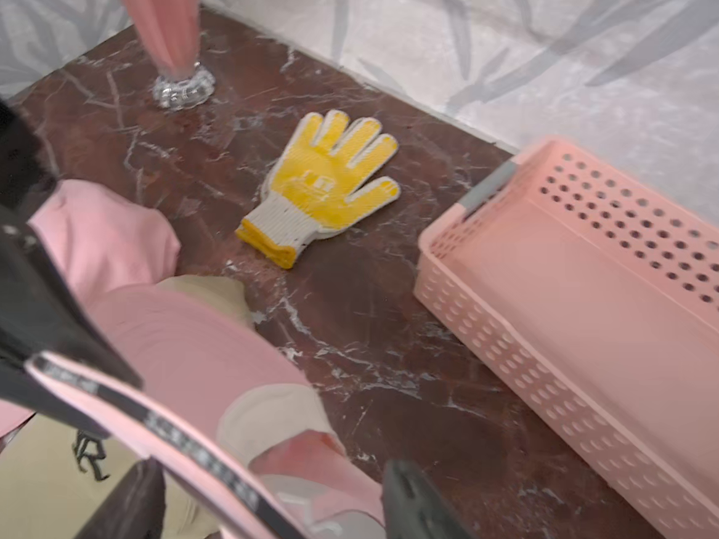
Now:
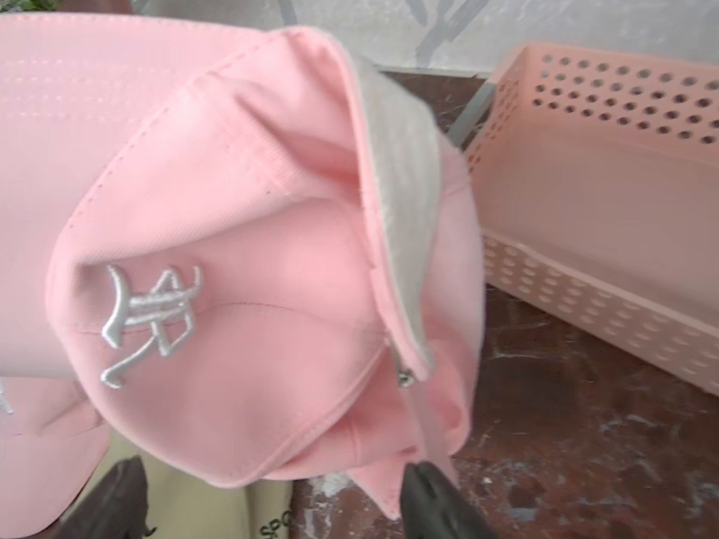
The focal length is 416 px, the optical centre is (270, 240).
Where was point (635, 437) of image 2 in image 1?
[545, 507]
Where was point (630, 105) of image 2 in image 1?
[620, 223]
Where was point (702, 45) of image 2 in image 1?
[690, 190]
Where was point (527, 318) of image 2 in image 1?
[483, 380]
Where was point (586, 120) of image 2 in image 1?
[580, 221]
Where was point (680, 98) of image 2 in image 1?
[663, 233]
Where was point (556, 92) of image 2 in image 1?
[563, 188]
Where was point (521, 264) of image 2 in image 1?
[497, 336]
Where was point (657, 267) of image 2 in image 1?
[601, 371]
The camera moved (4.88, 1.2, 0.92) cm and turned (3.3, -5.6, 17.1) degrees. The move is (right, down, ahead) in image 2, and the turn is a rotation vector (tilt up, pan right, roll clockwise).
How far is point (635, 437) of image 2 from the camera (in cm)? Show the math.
Match in image 1: (545, 507)
Lens distortion: small, but non-square pixels can throw off triangulation
Estimated depth ≈ 28.6 cm
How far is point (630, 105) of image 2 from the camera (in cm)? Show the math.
Match in image 1: (620, 223)
Lens distortion: small, but non-square pixels can throw off triangulation
Estimated depth ≈ 37.9 cm
